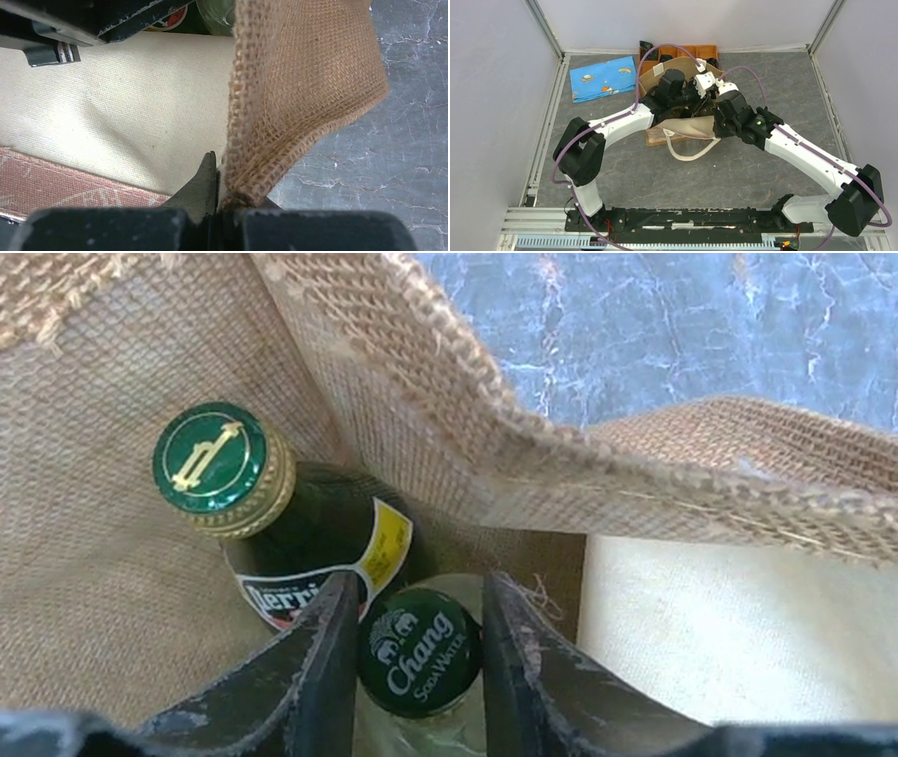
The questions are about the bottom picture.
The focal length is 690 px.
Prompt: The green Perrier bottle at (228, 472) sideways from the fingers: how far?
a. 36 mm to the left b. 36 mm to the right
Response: a.

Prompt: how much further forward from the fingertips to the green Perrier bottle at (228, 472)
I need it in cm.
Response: 0.8 cm

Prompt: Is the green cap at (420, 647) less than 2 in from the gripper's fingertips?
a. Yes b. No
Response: a.

